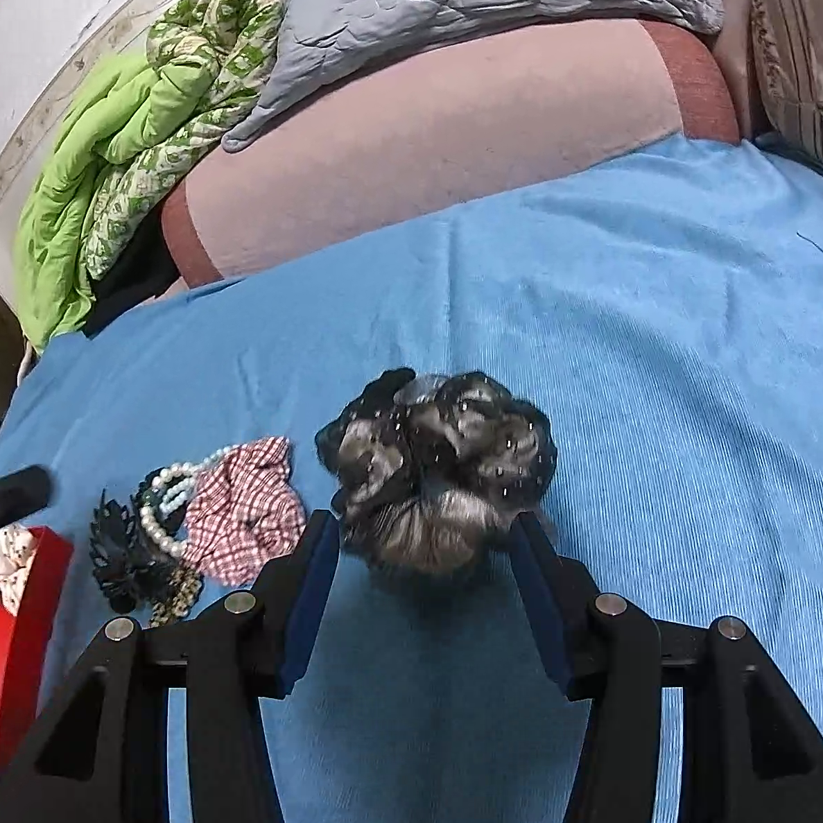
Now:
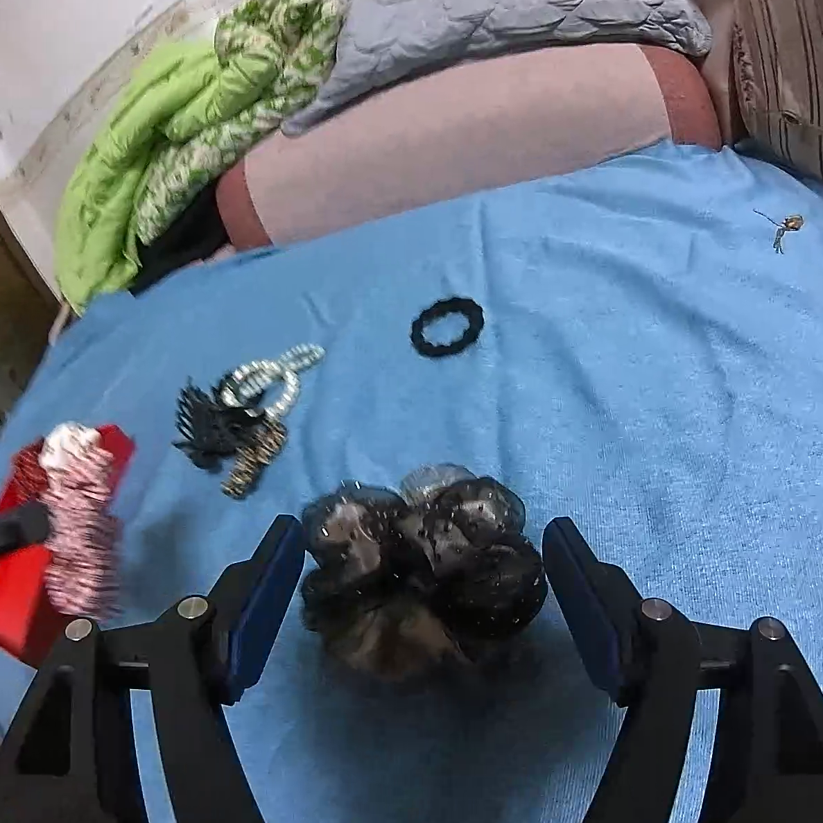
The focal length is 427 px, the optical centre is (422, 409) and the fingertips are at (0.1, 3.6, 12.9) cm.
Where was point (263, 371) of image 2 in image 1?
[184, 478]
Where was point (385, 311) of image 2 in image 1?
[323, 391]
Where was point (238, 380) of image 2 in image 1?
[158, 490]
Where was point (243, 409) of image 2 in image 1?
[160, 541]
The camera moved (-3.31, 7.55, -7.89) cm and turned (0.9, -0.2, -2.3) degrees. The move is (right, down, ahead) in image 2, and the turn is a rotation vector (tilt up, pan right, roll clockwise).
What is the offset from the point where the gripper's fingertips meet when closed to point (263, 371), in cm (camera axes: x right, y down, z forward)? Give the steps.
In image 1: (184, 478)
Lens distortion: too large to triangulate
Depth ≈ 33.5 cm
Right of the camera ≈ -13.2 cm
Down from the camera ≈ -3.2 cm
Offset = (right, down, depth) − fingertips = (-13.2, -3.2, 33.5) − (0.1, 3.6, 12.9) = (-13.3, -6.8, 20.6) cm
Would closing now pinch that exact spot? no
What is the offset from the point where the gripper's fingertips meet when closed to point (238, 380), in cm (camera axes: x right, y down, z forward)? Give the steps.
In image 1: (158, 490)
Lens distortion: too large to triangulate
Depth ≈ 33.1 cm
Right of the camera ≈ -15.3 cm
Down from the camera ≈ -2.4 cm
Offset = (right, down, depth) − fingertips = (-15.3, -2.4, 33.1) − (0.1, 3.6, 12.9) = (-15.4, -6.0, 20.2) cm
Would closing now pinch that exact spot? no
